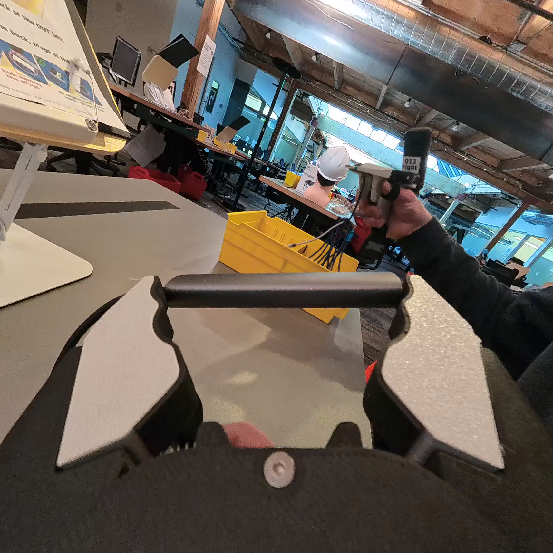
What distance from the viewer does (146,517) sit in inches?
1.64

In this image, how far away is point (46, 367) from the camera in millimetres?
223

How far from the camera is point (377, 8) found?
2.957 m

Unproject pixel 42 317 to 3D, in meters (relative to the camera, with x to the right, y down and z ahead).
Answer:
(-0.235, 0.042, 0.265)

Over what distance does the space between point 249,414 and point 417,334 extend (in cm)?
23.3

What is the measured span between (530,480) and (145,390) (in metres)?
0.086

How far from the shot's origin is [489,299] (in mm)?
466

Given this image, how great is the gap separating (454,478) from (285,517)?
0.034m

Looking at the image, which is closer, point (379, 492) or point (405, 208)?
point (379, 492)

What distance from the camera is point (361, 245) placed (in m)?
2.478

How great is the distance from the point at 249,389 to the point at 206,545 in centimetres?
27.0

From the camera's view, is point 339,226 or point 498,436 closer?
point 498,436

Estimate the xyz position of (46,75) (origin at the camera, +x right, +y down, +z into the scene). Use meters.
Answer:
(-0.222, -0.194, 0.267)

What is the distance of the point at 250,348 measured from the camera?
0.355 metres

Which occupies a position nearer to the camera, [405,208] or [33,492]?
[33,492]

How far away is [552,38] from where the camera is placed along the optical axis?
113.73 inches

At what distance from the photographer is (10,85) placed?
22.6 centimetres

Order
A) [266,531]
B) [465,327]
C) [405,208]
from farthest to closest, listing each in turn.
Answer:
1. [405,208]
2. [465,327]
3. [266,531]

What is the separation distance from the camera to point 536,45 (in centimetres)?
301.9

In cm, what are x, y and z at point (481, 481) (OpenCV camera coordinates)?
(4.0, 4.0, 4.8)

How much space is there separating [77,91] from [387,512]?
0.415 metres

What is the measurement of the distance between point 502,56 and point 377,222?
3.876 meters

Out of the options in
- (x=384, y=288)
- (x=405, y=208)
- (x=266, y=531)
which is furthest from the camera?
(x=405, y=208)
